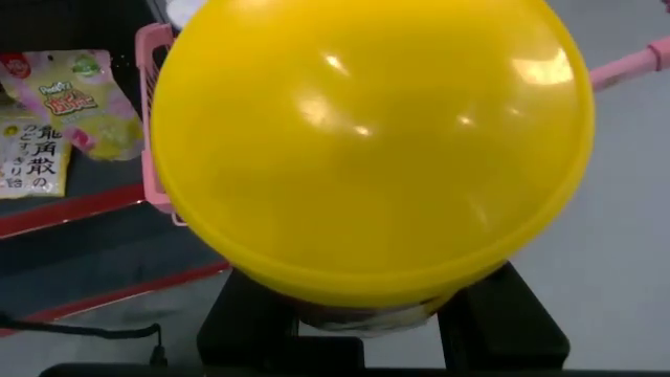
I'm wondering how far the surface at (20,276) is from the surface at (97,319). Give it in m. A rough figure will do.

~0.23 metres

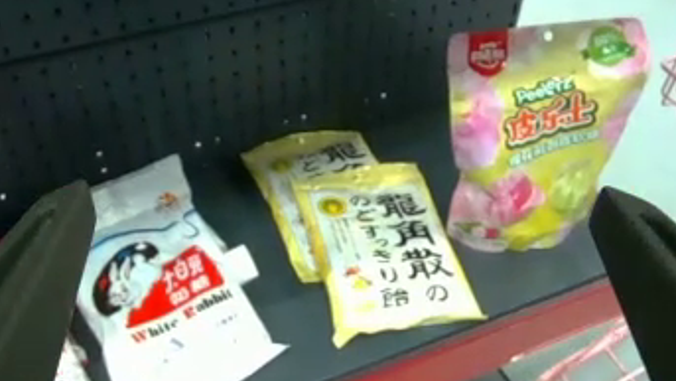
I'm wondering how far the white plastic snack bag located at (162,293) is from the pink-green pouch located at (537,107). Give it in m. A rough figure will do.

~0.34 metres

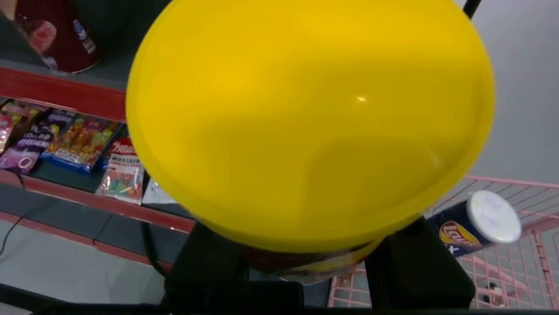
I'm wondering how far the blue can located at (476,228) is from the surface at (13,198). Give it in m. A rough figure will do.

~1.56 metres

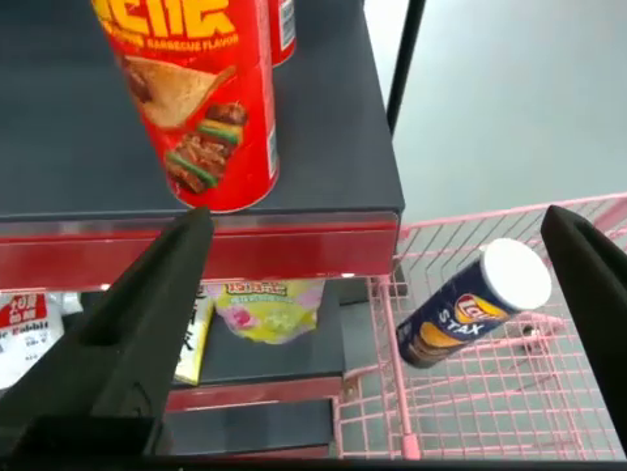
I'm wondering how far the surface at (511,47) is from the surface at (272,138). Give it in m. A rough figure will do.

~2.17 metres

